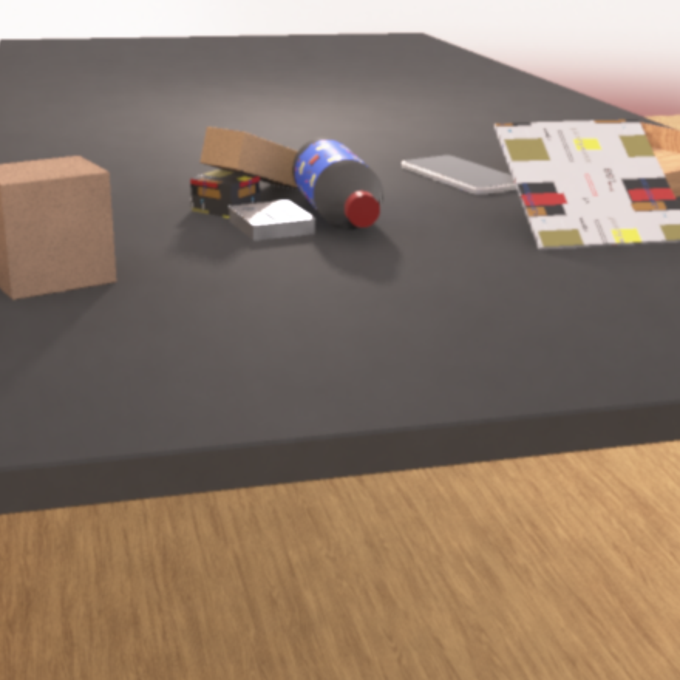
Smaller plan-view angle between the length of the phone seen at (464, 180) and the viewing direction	31 deg
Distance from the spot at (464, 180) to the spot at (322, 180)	23.6 centimeters
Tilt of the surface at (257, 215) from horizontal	2 deg
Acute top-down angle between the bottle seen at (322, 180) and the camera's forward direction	14 deg
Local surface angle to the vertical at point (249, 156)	0 deg
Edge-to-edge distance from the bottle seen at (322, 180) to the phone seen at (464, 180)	12.0 centimeters
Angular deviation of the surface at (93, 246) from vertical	0 deg
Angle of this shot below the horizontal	22 deg
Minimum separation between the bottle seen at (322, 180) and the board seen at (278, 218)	0.8 centimeters
